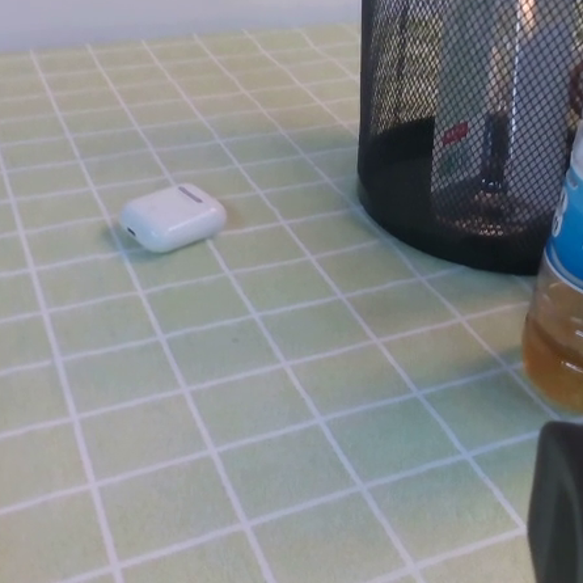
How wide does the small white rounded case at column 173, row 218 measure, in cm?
5.3 cm.
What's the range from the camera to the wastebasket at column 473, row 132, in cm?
41.3 cm.
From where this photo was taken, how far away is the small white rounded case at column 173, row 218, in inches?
17.2 in.
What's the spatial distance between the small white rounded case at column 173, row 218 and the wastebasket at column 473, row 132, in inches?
6.6 in.
